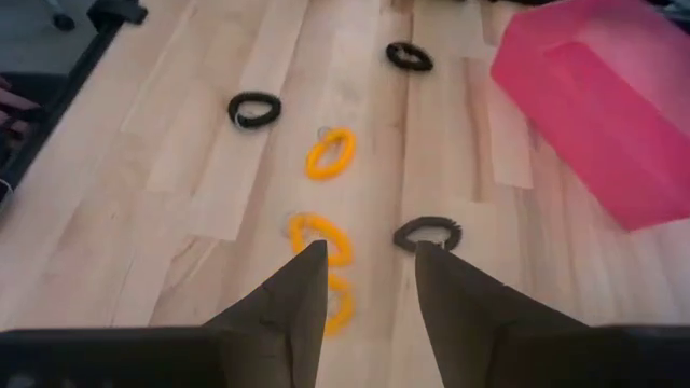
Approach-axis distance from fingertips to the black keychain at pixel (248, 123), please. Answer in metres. 0.253 m
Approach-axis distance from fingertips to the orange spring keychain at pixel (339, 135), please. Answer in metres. 0.258 m
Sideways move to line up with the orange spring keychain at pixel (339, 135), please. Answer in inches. left by 0.5 in
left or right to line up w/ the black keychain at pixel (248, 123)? left
